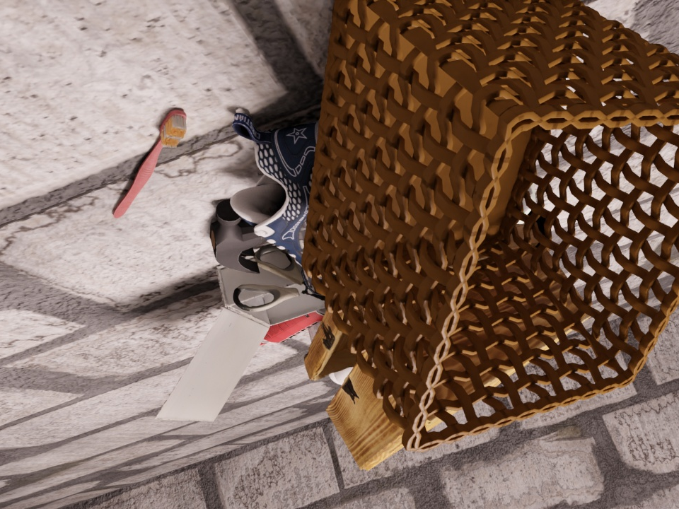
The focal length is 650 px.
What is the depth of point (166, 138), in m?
0.567
